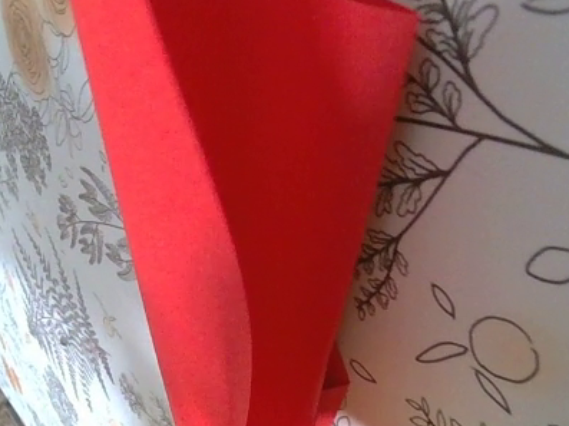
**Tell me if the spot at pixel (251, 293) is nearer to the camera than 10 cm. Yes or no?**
Yes

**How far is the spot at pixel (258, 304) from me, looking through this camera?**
About 8.3 cm

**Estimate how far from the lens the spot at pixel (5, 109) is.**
About 22.6 cm

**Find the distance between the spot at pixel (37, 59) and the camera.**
About 17.7 cm

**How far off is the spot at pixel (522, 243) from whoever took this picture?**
About 6.5 cm

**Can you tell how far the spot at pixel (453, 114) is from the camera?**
About 6.8 cm

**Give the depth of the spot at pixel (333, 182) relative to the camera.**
About 7.7 cm

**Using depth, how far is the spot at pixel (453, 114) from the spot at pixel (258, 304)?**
About 3.8 cm

